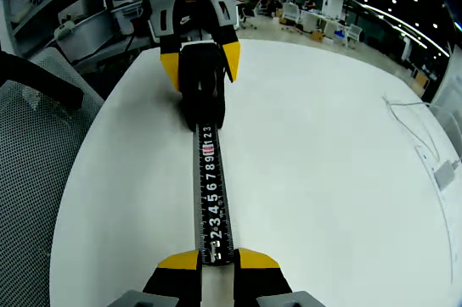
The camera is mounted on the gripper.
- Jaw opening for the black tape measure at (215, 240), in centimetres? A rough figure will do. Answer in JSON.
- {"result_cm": 2}
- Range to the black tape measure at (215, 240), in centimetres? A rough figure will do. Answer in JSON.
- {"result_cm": 12}
